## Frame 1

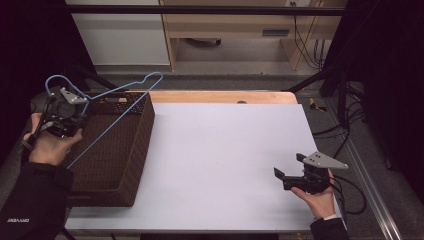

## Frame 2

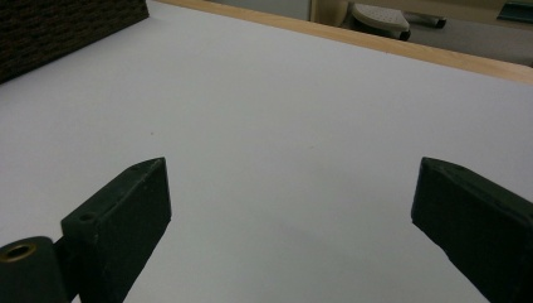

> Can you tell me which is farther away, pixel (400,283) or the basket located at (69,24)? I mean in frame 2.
The basket located at (69,24).
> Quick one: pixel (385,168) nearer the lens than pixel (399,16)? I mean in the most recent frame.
Yep.
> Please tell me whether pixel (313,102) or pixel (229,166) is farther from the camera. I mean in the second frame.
Pixel (313,102).
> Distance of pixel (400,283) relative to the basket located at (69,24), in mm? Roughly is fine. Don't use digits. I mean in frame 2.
Five hundred nine millimetres.
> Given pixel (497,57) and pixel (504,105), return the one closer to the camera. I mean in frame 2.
Pixel (504,105).
